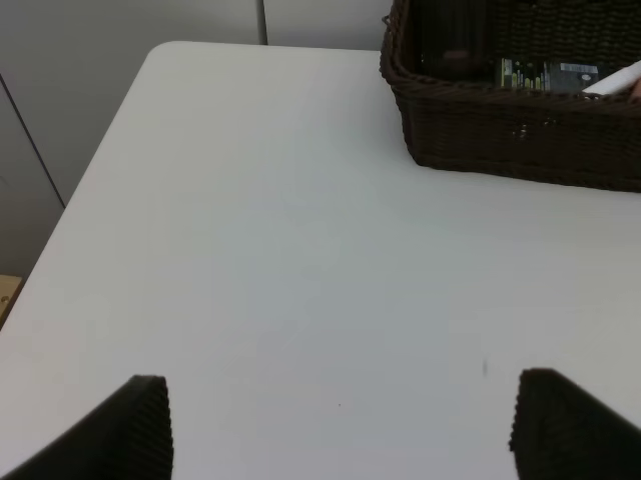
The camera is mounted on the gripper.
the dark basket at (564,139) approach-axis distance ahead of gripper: 368 mm
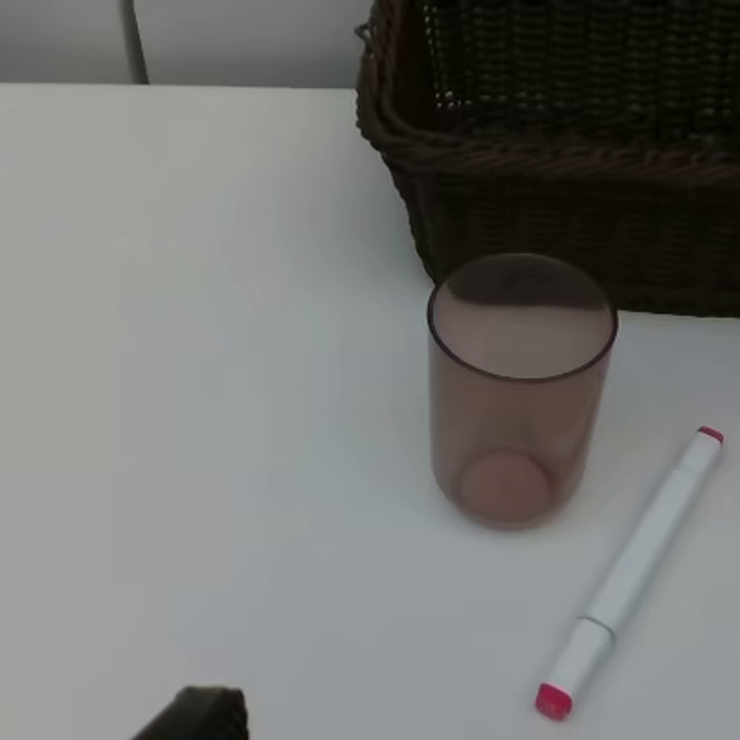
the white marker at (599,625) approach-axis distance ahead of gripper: 272 mm
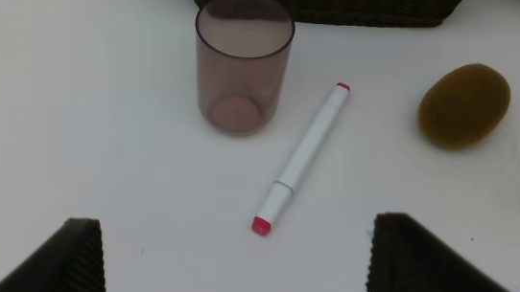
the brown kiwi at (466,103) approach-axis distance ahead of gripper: 319 mm
